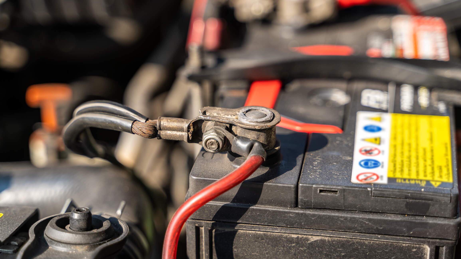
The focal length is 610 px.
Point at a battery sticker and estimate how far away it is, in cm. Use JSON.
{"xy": [403, 150], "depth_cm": 38.4}
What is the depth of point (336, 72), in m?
0.477
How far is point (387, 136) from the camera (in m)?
0.397
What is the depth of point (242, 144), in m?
0.347
